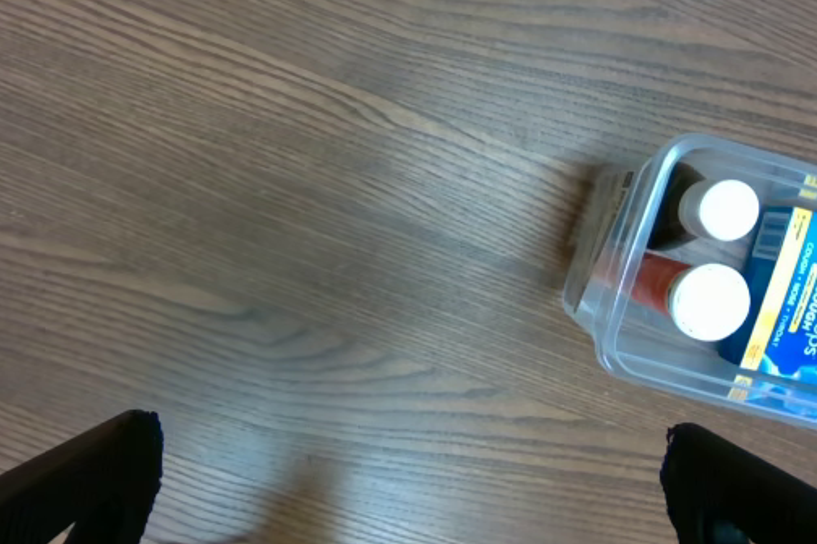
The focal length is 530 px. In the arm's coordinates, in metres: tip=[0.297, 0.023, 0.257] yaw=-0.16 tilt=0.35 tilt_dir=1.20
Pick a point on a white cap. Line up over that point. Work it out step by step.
White cap: pixel (709, 297)
Spot straight below the gripper: (380, 259)
Offset right in the picture: about 0.140 m
Offset up in the picture: about 0.001 m
Picture right, in the arm's axes = (cos(yaw), sin(yaw)) = (cos(-0.16), sin(-0.16)) = (0.987, -0.159)
Picture up, in the arm's axes = (-sin(yaw), cos(yaw)) = (0.159, 0.987)
Move = offset right * picture right + offset up * picture up = 0.140 * (0.987, -0.159) + 0.001 * (0.159, 0.987) = (0.138, -0.021) m
Goal = tip + move = (0.297, 0.023) + (0.138, -0.021) = (0.435, 0.002) m
Length of the move = sqrt(0.138^2 + (-0.021)^2) = 0.140 m
Already lined up (within 0.02 m)? 0.140 >= 0.02, so no
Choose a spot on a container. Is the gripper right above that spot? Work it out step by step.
Container: pixel (670, 361)
Spot straight below the gripper: (380, 259)
Offset right in the picture: about 0.167 m
Offset up in the picture: about -0.051 m
Picture right, in the arm's axes = (cos(yaw), sin(yaw)) = (cos(-0.16), sin(-0.16)) = (0.987, -0.159)
Picture up, in the arm's axes = (-sin(yaw), cos(yaw)) = (0.159, 0.987)
Move = offset right * picture right + offset up * picture up = 0.167 * (0.987, -0.159) + (-0.051) * (0.159, 0.987) = (0.157, -0.077) m
Goal = tip + move = (0.297, 0.023) + (0.157, -0.077) = (0.454, -0.054) m
Length of the move = sqrt(0.157^2 + (-0.077)^2) = 0.175 m
Lined up (within 0.02 m)? 0.175 >= 0.02, so no
